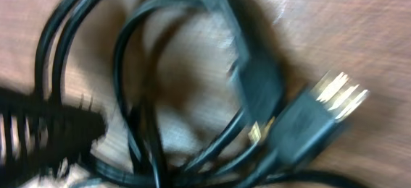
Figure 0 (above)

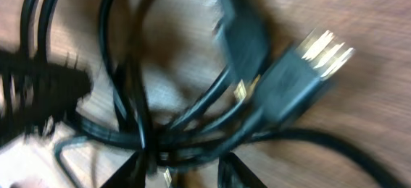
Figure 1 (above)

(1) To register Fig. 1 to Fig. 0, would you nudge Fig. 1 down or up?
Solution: down
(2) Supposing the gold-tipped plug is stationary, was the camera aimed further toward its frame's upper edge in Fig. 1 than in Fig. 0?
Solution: no
